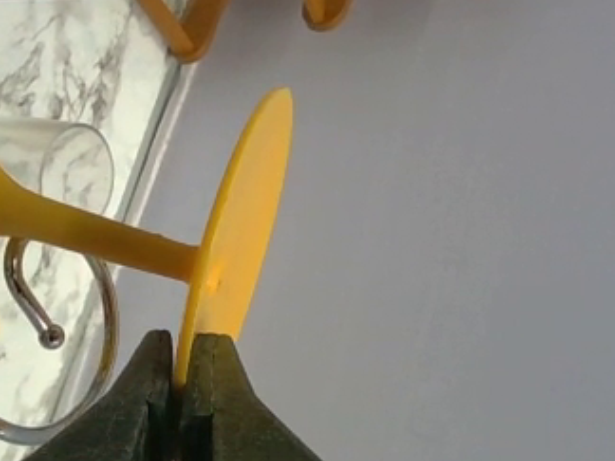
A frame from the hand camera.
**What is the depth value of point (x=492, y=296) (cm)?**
61.6

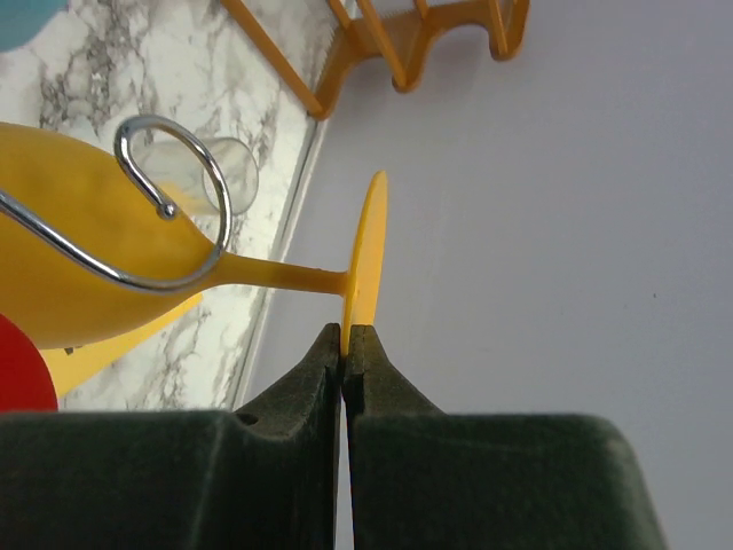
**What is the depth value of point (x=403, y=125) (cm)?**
68.6

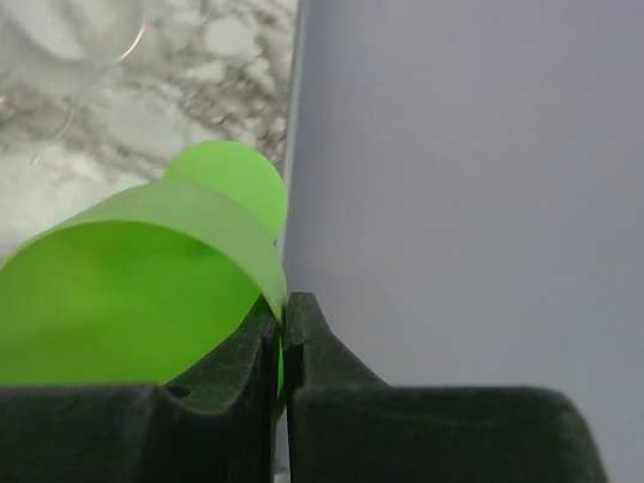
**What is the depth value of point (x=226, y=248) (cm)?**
12.3

